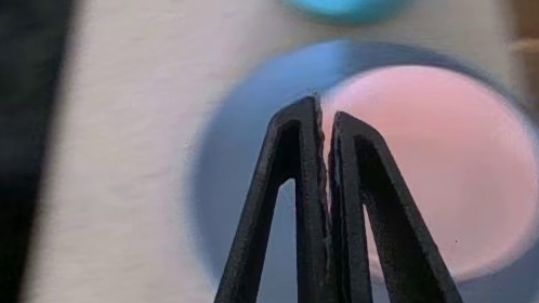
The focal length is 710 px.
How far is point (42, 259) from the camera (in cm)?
38.5
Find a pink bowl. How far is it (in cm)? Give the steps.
Location: (461, 137)
Edge pixels: (366, 72), (534, 241)
Apparent span = √((534 − 366)² + (241 − 72)²) = 238 px
Real span ≈ 12.2 cm
Distance from the camera = focal length × real span / apparent span = 710 × 12.2 / 238 = 36.4 cm
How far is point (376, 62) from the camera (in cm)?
42.2
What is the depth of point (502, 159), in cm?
37.1
